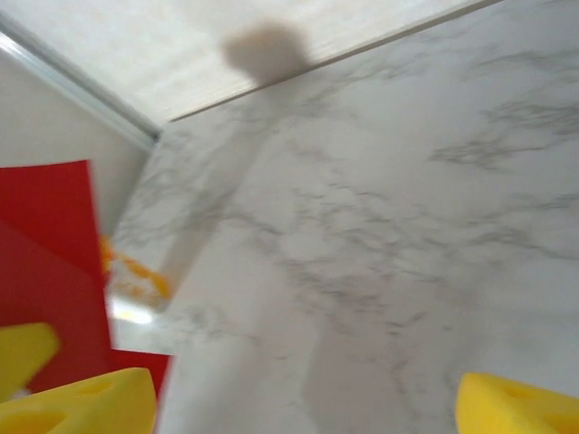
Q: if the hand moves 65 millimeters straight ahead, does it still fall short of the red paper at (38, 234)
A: Yes
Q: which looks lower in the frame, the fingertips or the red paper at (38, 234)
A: The fingertips
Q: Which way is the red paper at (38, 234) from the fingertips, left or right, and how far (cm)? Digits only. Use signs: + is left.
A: 12.4
